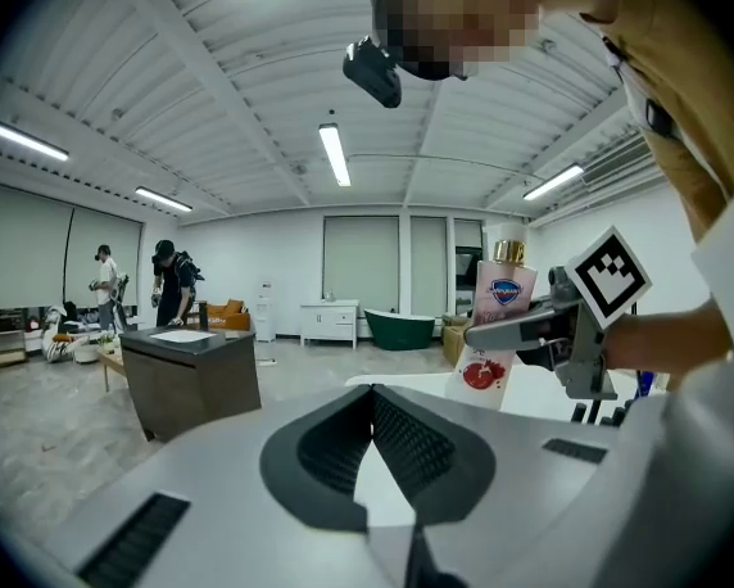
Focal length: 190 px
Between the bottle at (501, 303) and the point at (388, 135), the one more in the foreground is the bottle at (501, 303).
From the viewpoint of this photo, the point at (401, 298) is 371 centimeters away.
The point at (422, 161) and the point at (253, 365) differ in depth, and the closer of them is the point at (253, 365).
